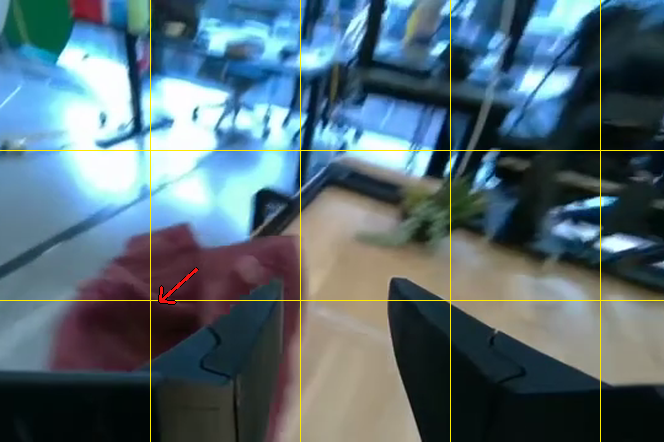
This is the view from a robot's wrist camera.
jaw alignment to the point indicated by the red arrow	97 millimeters to the left; 80 millimeters down
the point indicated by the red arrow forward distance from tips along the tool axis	131 millimeters
